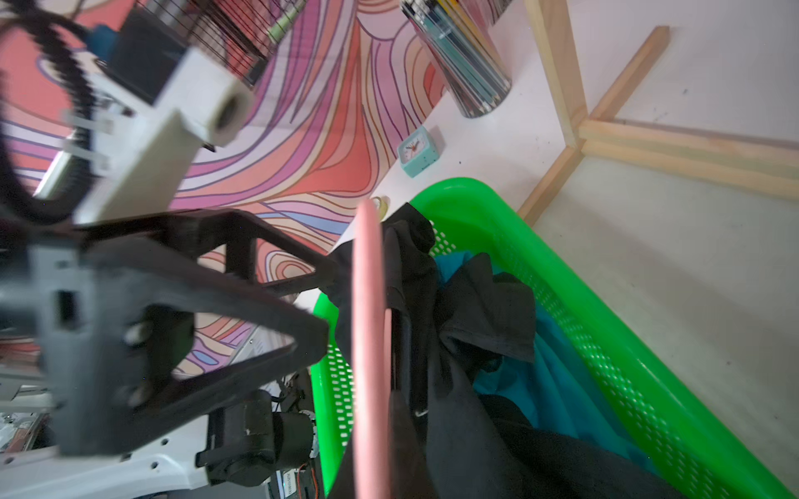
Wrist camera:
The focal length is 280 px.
**Tell me if the mint alarm clock would slide into a 4.1 cm opening without touching the sides. True or false?**
False.

**Which has the lower depth value, the green basket or the mint alarm clock?**
The green basket.

